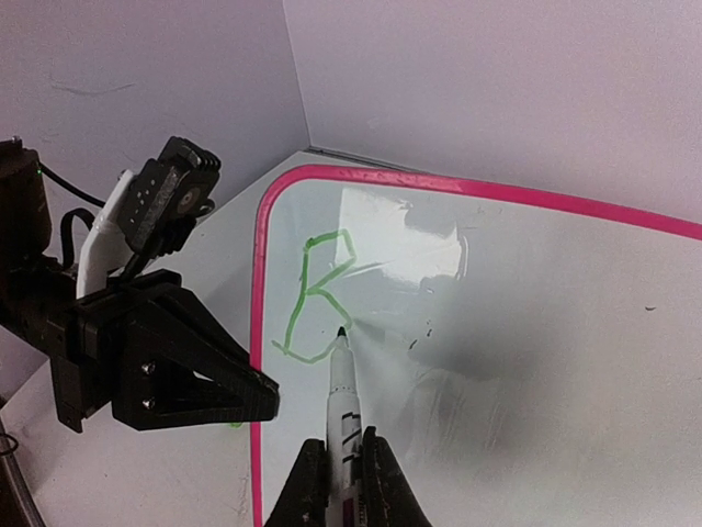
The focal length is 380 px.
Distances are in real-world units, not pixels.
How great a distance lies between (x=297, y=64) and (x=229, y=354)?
654 millimetres

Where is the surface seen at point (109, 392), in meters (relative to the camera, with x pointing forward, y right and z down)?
(0.156, -0.116, 0.064)

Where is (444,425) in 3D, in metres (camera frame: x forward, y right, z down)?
(0.150, 0.044, 0.070)

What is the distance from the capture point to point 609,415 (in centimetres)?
12.4

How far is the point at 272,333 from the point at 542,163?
495 mm

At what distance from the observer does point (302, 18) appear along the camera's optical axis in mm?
580

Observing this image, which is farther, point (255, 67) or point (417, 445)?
point (255, 67)

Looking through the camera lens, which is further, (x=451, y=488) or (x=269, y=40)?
(x=269, y=40)

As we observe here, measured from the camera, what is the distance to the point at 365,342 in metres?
0.16

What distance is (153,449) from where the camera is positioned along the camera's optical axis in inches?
12.70

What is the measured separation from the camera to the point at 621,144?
1.287ft

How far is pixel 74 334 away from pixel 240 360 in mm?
82

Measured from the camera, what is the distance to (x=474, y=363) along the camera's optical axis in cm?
14.4

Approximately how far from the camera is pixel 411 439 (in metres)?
0.16

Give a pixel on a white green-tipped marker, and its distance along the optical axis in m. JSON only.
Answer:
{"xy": [342, 384], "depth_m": 0.114}

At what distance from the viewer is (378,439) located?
8.9 centimetres

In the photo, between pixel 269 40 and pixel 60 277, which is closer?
pixel 60 277

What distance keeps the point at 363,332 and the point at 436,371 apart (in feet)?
0.12
